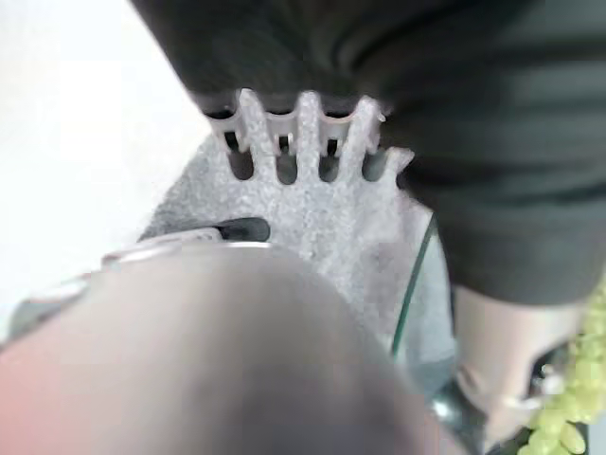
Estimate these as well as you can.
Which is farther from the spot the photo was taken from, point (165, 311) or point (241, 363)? Point (165, 311)
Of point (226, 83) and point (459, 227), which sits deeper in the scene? Point (226, 83)
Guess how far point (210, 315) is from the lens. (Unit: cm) ~18.1 centimeters
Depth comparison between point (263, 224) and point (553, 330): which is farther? Point (263, 224)
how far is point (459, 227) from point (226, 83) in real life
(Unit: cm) ~8.2 centimeters
